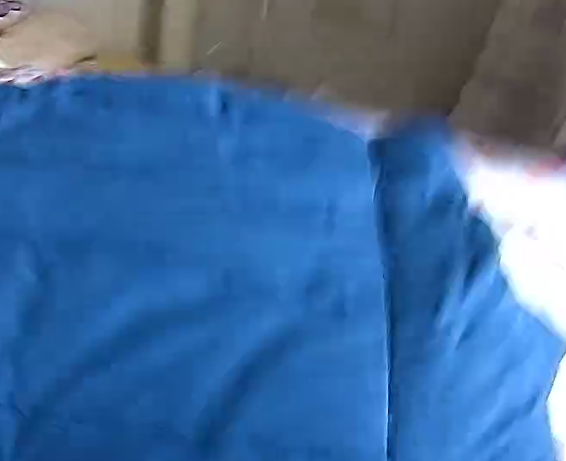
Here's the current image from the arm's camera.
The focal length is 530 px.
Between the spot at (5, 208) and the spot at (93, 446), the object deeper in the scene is the spot at (5, 208).
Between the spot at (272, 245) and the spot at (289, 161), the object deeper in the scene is the spot at (289, 161).
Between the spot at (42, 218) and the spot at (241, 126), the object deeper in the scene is the spot at (241, 126).
